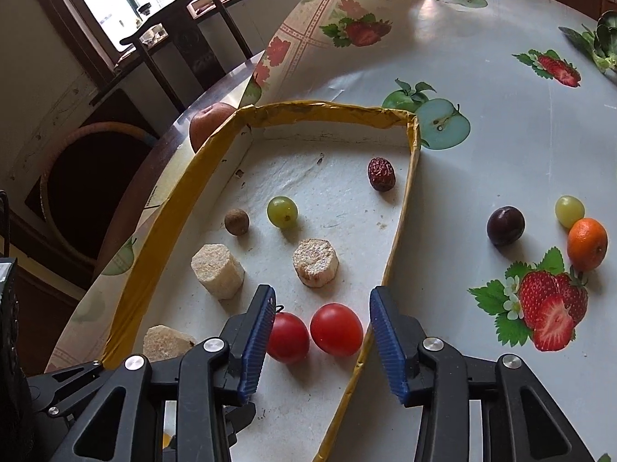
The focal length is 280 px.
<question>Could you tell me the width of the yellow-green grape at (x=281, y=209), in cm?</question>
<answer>About 2.4 centimeters.</answer>
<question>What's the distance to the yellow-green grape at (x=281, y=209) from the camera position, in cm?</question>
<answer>About 21.1 centimeters.</answer>
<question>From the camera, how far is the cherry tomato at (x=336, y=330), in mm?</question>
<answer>About 143 millimeters.</answer>
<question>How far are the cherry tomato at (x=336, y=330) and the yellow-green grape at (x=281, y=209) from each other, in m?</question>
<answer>About 0.104 meters.</answer>
